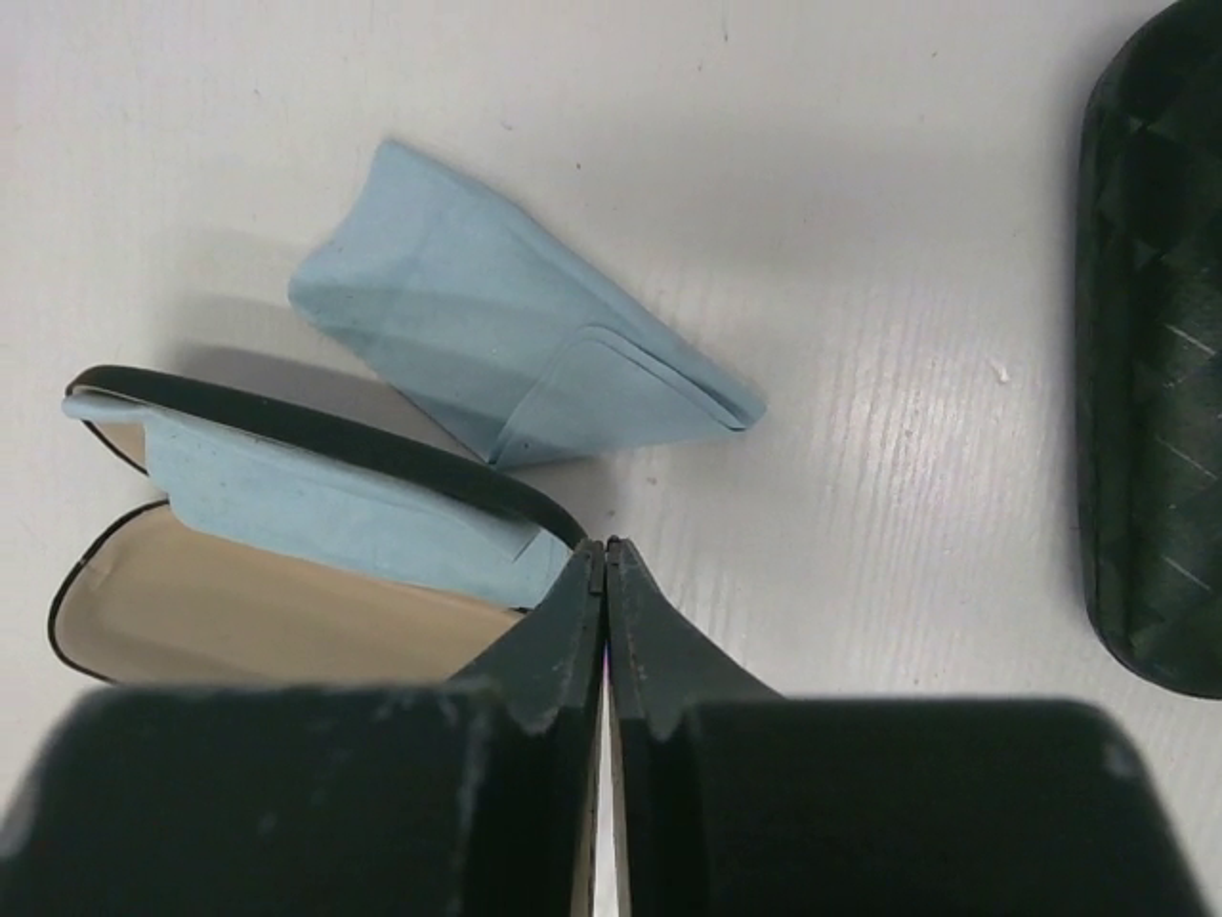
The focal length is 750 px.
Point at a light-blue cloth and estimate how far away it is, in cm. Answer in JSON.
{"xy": [524, 352], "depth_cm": 22.3}
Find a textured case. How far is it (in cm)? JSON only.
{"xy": [1152, 138], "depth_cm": 15.6}
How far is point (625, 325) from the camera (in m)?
0.215
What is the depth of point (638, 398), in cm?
21.7
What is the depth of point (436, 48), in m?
0.215
